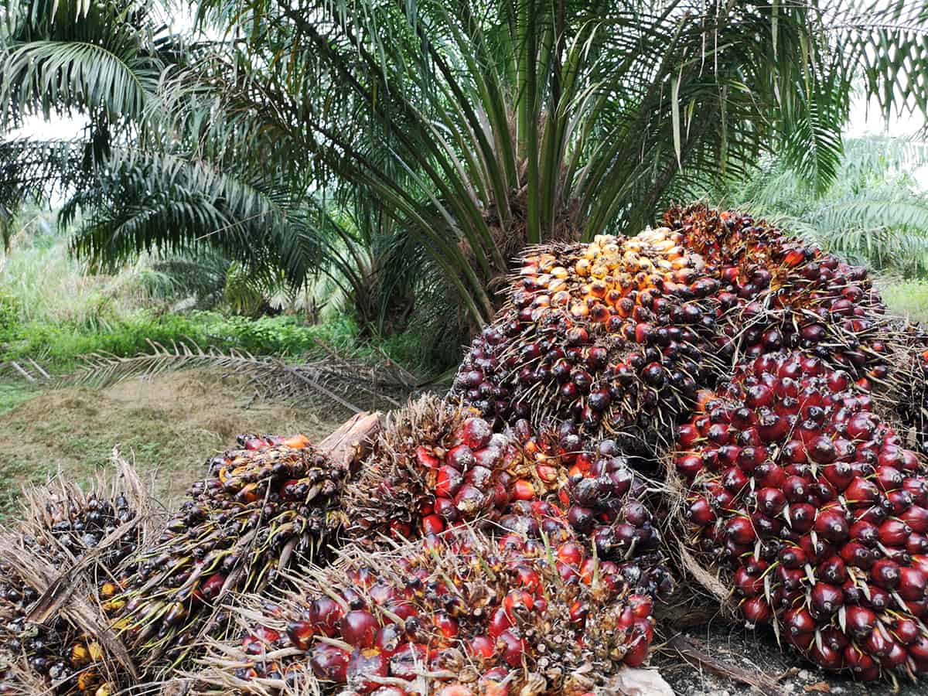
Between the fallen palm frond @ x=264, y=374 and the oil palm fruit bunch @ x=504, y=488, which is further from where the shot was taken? The fallen palm frond.
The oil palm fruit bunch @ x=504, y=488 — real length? Approx. 0.42 meters.
